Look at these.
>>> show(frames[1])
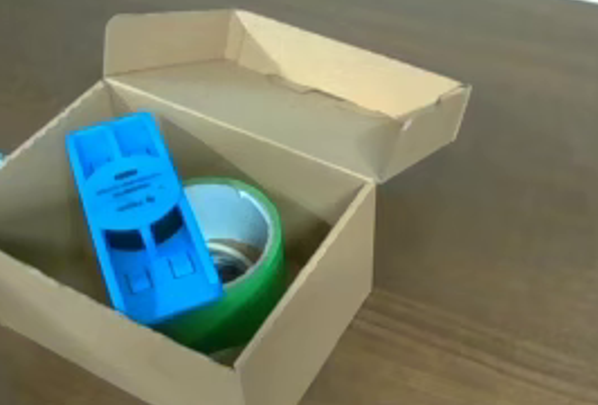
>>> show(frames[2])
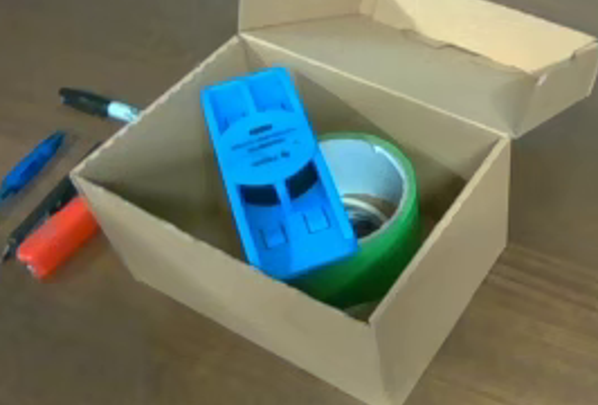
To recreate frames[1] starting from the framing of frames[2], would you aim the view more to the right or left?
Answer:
right
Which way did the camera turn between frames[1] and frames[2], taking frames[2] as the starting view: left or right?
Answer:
right
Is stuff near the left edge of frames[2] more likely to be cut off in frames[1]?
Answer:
yes
